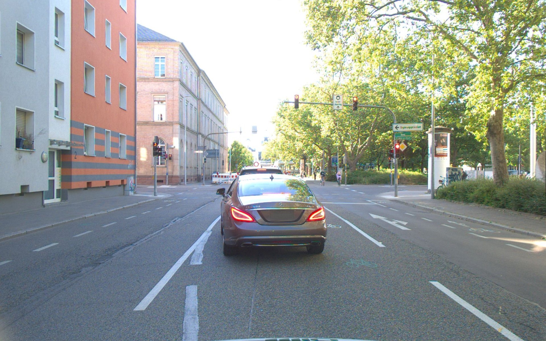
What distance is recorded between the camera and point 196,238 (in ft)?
34.6

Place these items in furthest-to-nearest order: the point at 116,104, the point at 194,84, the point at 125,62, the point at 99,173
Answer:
the point at 194,84 > the point at 125,62 > the point at 116,104 > the point at 99,173

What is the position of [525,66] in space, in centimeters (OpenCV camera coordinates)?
(1160, -451, 2151)

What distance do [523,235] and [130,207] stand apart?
1529 cm

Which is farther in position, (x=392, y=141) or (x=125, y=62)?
(x=392, y=141)

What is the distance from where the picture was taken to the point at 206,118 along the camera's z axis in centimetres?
6431

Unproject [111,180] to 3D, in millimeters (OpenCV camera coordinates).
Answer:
(-8899, 652, 24571)

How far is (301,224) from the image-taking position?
756 cm

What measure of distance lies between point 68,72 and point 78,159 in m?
3.64

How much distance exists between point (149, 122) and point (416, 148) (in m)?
35.0

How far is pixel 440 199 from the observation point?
75.5 feet

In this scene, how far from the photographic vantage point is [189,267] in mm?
7446

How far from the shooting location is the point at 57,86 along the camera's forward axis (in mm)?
18999

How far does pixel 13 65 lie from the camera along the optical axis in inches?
595

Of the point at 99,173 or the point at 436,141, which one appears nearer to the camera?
the point at 99,173

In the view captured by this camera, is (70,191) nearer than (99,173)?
Yes

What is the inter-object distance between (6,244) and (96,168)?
12814 millimetres

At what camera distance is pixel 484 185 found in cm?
1938

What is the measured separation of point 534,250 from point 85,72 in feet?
66.6

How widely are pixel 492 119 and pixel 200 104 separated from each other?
4406 centimetres

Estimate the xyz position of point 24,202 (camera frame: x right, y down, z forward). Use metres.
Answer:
(-8.93, 1.18, 16.19)

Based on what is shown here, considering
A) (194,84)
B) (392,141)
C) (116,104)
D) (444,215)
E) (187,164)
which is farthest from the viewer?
(392,141)

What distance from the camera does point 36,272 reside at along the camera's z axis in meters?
7.23
